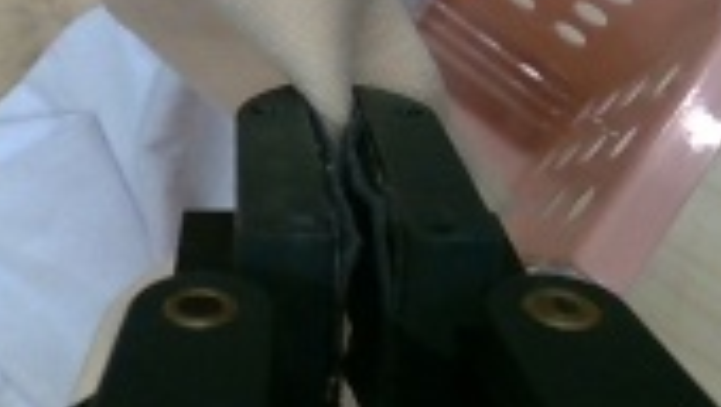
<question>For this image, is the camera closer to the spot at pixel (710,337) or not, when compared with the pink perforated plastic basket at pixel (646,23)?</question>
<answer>No</answer>
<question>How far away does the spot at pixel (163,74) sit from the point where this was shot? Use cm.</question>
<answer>19.8 cm</answer>
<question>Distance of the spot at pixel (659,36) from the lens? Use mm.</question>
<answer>201 mm</answer>
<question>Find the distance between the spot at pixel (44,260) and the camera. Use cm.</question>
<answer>22.0 cm</answer>
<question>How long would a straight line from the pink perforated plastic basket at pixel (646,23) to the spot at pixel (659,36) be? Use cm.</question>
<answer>0.4 cm</answer>
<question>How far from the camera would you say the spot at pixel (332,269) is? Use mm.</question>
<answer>81 mm</answer>
